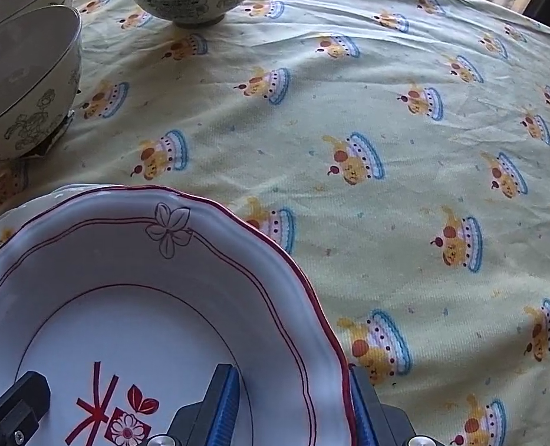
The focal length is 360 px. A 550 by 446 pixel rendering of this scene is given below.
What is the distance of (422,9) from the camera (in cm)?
31.9

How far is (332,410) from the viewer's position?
0.09 m

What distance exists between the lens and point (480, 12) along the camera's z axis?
33.6 centimetres

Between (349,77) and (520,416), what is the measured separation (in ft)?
0.84

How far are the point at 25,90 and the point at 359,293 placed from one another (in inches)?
10.32

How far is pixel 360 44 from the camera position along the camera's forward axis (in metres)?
0.27

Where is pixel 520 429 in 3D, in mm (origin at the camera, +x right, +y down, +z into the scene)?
(144, 114, 149)

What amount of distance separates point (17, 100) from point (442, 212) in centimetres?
24.8

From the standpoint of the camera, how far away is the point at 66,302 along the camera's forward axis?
14.1 centimetres

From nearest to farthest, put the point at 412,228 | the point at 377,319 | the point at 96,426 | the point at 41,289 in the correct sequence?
the point at 96,426 < the point at 41,289 < the point at 377,319 < the point at 412,228

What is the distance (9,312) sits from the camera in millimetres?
131

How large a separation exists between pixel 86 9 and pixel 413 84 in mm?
333

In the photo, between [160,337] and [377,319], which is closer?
[160,337]

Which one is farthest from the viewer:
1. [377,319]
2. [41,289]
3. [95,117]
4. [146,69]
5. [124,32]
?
[124,32]

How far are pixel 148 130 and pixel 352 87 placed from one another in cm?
14.4

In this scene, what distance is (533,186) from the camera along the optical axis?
223mm

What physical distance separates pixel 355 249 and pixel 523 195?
14.3 centimetres

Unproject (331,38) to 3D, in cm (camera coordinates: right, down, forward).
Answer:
(4.4, -15.6, 27.2)

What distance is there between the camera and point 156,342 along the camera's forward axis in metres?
0.13

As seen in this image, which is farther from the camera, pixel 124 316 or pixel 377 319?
pixel 377 319

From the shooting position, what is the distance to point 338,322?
17.4 centimetres

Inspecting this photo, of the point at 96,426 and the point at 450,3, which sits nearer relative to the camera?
the point at 96,426

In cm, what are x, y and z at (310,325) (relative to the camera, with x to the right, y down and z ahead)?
(1.1, 3.2, 11.0)
